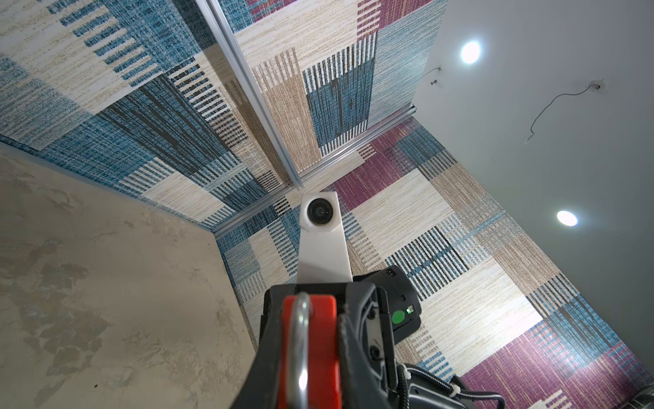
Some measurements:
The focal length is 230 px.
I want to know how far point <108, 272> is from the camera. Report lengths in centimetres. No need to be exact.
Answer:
40 centimetres
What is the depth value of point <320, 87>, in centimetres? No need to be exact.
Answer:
63 centimetres
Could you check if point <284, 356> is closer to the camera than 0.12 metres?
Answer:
Yes
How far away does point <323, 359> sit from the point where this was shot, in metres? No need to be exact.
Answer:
0.07 metres
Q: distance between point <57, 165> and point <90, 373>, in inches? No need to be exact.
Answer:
14 inches
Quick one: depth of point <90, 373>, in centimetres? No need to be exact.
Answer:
31 centimetres
